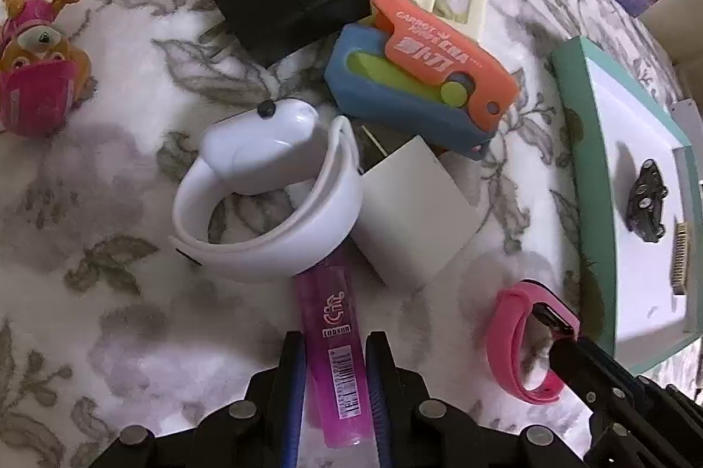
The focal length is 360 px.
Which side of the white charger, left or right, should a spoon go if it must sit between the white charger and the white wristband in the picture?
[A] left
[B] right
A
If the orange-and-blue toy and the white wristband swapped places, would the orange-and-blue toy end up farther left in the picture?
[A] no
[B] yes
B
